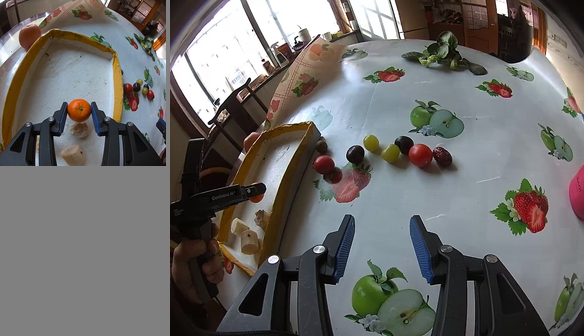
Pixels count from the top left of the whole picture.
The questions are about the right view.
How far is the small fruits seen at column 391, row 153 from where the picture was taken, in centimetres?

21.1 centimetres

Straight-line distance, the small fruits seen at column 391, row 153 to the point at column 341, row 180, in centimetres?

8.4 centimetres

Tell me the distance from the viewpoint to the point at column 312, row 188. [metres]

0.234 metres

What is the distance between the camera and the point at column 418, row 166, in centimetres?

20.2 centimetres

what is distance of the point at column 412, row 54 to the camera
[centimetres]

33.1 centimetres

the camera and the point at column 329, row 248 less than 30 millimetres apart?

no

